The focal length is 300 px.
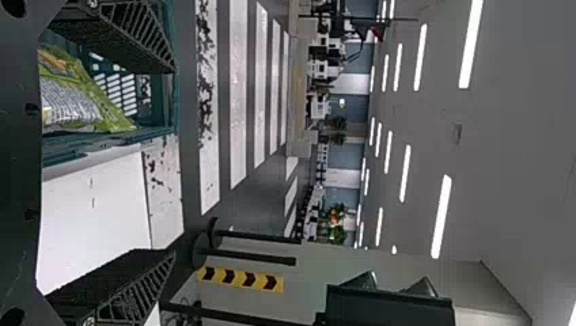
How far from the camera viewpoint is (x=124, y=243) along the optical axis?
23.65 inches

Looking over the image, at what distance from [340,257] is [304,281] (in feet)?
1.89

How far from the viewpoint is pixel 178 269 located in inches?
91.45

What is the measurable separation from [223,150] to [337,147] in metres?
11.61

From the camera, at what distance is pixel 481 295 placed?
2.41m

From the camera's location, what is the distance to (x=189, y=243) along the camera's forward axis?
2475mm

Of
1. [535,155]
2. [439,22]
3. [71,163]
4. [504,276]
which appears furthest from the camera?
[439,22]

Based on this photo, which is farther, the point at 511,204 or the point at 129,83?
the point at 511,204

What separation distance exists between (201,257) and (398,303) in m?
1.70

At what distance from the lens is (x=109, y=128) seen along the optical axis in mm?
384

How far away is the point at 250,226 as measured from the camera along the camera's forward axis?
424.5 centimetres

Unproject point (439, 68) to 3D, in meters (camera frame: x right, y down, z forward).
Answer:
(2.417, -1.489, 4.676)

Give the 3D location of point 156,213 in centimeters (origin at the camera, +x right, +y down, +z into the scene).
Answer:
(-88.4, 35.3, 197.8)

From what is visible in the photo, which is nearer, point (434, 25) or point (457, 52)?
point (457, 52)

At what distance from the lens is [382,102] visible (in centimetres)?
1014.6

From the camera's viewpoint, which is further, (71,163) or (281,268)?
(281,268)

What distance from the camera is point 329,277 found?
2615mm

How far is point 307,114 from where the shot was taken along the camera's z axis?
8.96 meters

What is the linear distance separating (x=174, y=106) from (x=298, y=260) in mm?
2651

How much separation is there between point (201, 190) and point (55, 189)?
223.5 centimetres

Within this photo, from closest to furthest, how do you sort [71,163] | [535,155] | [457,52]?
[71,163], [535,155], [457,52]

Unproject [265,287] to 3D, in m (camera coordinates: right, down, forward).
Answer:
(-0.193, 1.074, 2.507)

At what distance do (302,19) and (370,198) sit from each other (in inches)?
278.75
